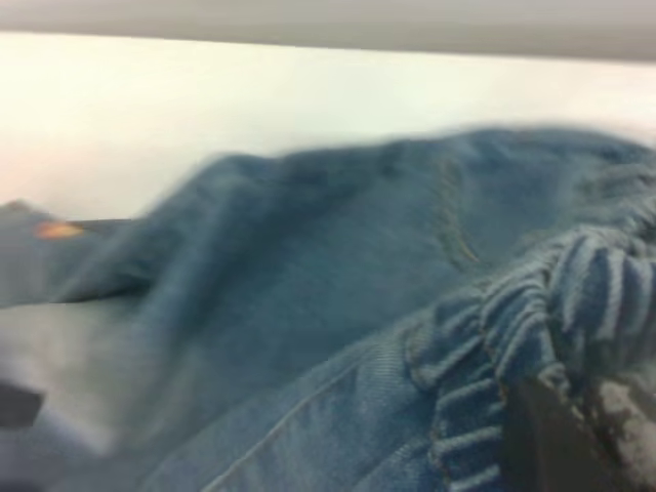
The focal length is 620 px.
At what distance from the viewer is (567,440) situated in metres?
0.10

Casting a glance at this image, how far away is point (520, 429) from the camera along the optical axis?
0.358 ft

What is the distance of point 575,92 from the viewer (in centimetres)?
34.2

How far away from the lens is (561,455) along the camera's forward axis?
0.10 m

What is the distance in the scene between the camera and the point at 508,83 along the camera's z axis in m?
0.36

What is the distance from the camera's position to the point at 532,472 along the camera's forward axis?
95 millimetres
